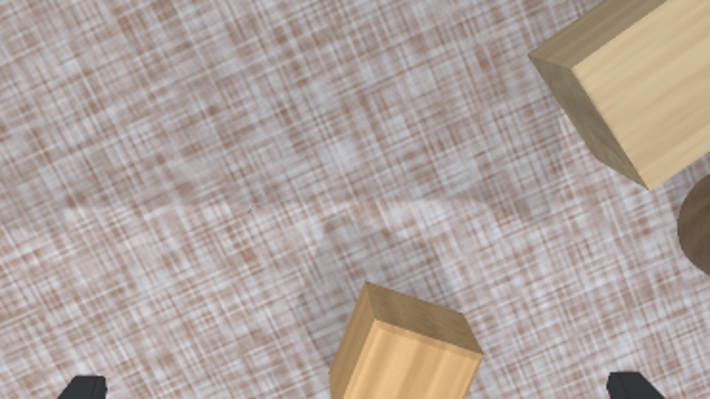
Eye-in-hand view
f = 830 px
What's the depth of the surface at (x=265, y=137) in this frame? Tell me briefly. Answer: About 184 mm from the camera.
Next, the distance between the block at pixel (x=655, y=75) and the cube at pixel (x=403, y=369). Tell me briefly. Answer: Estimated: 77 mm.
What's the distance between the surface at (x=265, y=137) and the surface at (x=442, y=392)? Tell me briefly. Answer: That's roughly 67 mm.
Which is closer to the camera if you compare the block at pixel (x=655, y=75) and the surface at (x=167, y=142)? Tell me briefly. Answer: Closer: the block at pixel (x=655, y=75)
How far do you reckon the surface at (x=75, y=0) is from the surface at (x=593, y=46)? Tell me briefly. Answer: roughly 107 mm
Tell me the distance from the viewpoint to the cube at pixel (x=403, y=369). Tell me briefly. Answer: It's 174 mm away.
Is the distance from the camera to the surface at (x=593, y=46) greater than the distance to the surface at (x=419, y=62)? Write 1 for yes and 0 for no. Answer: 0
